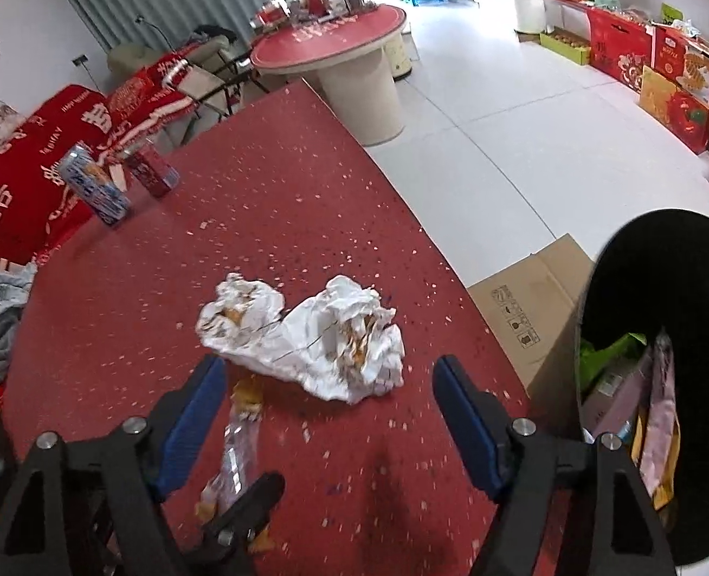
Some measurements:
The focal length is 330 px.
Pixel (324, 482) — depth in centimeters? A rough figure will do. Answer in a sentence.
=> It's about 16 cm away.
need distance pixel (287, 279) to pixel (485, 15)
Report lengths in centimeters. A rough figure will do. Tell me briefly.
=> Somewhere around 275 cm.
quick check: pixel (471, 526) or pixel (287, 279) closer to cam? Answer in a sentence.
=> The nearer one is pixel (471, 526).
Camera-to-pixel (535, 45) range in centimeters? A rough figure will do. Tell me briefly.
=> About 134 cm.
Is pixel (77, 136) nearer to the camera than pixel (485, 15), or the other way round? Answer in a sentence.
=> Pixel (77, 136) is closer to the camera.
